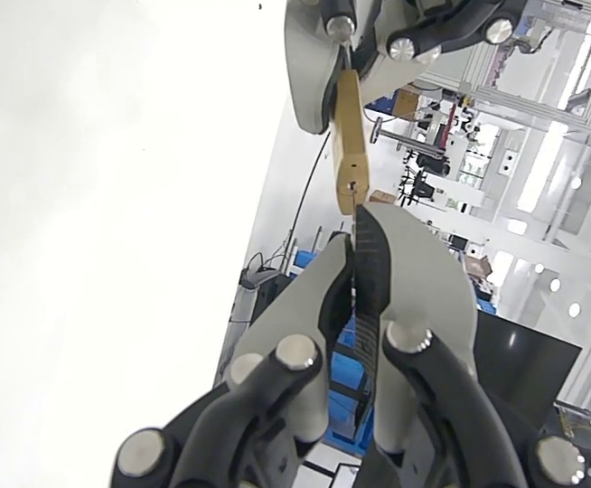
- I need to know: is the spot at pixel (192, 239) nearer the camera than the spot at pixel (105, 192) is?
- No
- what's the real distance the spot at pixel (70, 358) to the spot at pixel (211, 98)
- 0.207m
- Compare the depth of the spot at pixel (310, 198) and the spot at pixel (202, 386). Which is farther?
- The spot at pixel (310, 198)
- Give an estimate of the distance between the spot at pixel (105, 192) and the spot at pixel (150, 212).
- 0.051m
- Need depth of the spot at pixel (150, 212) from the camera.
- 0.312m
